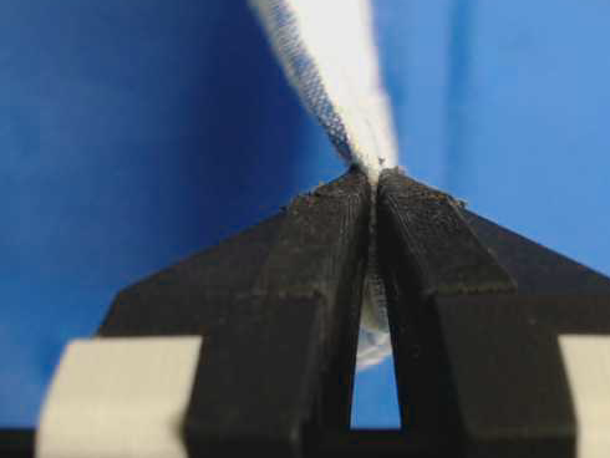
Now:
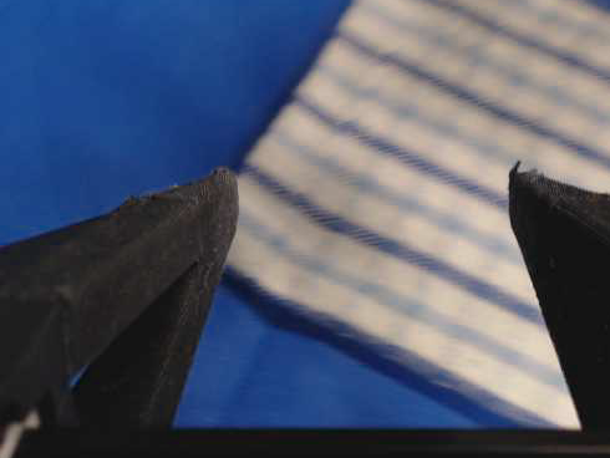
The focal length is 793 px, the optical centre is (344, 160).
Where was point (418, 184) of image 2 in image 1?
out of view
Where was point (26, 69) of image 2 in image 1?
out of view
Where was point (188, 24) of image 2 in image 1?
out of view
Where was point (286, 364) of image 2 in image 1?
out of view
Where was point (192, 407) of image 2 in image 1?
out of view
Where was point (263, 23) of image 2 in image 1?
out of view
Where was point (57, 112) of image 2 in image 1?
out of view
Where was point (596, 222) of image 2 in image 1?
on the gripper
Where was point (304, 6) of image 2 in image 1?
out of view
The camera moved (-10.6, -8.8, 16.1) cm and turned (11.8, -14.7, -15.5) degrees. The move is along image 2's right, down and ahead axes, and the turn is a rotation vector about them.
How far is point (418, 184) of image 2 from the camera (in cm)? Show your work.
Match in image 1: out of view, so can't triangulate
Estimated depth ≈ 22.6 cm
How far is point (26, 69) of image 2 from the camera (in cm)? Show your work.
Match in image 1: out of view, so can't triangulate
Estimated depth ≈ 23.6 cm
